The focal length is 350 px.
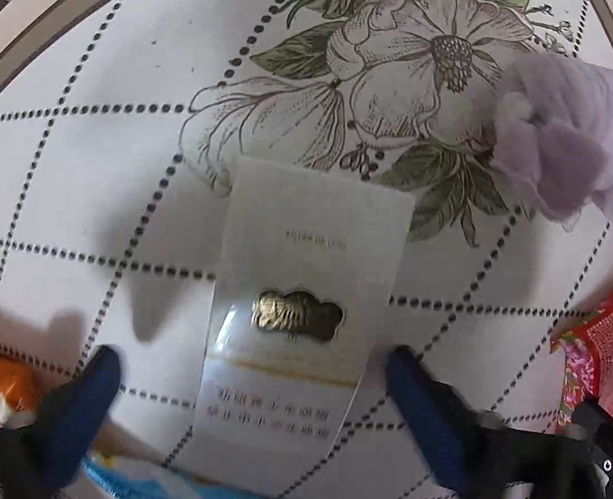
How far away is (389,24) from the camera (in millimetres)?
97

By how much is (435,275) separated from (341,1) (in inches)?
3.88

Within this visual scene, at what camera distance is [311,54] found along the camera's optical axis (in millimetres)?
98

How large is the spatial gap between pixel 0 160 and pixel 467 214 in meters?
0.183

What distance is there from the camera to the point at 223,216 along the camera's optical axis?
106 mm

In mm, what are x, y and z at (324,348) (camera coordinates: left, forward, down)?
(-7, 116, 34)

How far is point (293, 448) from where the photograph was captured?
0.125 meters

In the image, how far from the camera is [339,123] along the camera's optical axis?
103 mm

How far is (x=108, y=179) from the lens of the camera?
102 millimetres

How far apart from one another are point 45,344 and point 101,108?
0.100 metres

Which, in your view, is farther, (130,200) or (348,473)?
(348,473)

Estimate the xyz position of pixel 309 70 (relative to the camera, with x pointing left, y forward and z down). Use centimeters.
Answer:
(-0.2, 9.9, -5.7)

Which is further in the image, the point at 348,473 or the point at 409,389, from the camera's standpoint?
the point at 348,473

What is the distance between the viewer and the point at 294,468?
127mm

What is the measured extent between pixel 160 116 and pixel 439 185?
95mm

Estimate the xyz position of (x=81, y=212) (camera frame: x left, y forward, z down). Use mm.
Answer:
(79, 104, -14)

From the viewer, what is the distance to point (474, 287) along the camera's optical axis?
115 millimetres

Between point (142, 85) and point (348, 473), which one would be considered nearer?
point (142, 85)

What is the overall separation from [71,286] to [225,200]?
0.228 feet

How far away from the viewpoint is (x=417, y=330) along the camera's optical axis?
0.117 metres

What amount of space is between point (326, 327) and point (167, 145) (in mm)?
80
